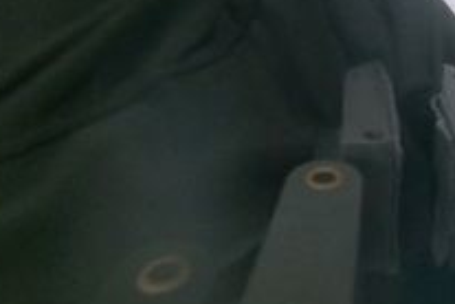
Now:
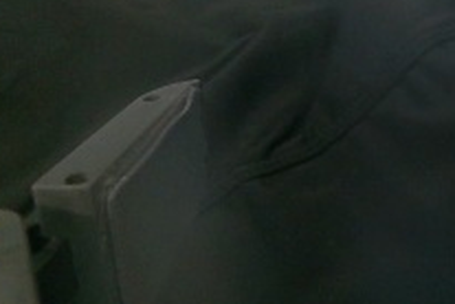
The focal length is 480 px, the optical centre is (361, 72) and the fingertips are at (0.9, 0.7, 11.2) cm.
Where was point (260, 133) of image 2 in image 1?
[178, 41]
